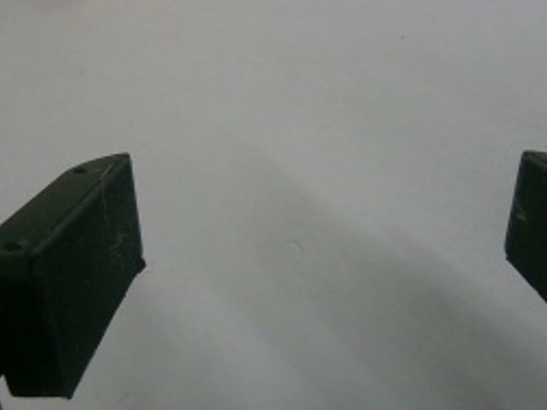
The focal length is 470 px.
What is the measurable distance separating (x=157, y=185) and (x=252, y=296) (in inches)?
2.11

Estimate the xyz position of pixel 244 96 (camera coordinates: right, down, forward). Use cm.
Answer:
(-1.1, -4.0, 17.3)

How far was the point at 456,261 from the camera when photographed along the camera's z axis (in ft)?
0.422

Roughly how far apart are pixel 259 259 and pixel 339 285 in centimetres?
2.5

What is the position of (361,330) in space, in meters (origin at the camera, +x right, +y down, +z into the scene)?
(0.024, 0.034, 0.126)

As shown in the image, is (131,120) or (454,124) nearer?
(454,124)

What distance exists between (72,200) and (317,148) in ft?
0.294

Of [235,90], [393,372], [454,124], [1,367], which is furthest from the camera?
[235,90]

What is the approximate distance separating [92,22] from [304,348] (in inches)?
6.78

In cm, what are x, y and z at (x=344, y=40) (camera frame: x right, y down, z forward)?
(2.7, -6.2, 17.4)

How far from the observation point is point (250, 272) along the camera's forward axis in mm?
141

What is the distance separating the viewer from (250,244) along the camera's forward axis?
0.145m

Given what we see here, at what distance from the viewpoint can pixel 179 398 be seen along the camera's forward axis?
5.10 inches

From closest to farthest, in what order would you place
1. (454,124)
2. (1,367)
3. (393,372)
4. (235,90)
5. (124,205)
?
(1,367) → (124,205) → (393,372) → (454,124) → (235,90)

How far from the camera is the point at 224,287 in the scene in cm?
14.1

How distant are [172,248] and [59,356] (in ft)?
0.256

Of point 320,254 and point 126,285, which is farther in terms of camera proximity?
point 320,254

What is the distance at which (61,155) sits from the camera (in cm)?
17.9

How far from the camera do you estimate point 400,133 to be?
0.151 meters

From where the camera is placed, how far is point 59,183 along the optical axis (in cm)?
9.1

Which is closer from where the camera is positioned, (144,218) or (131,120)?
(144,218)

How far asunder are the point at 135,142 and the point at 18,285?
0.366 feet

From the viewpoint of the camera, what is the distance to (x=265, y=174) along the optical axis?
0.155 meters
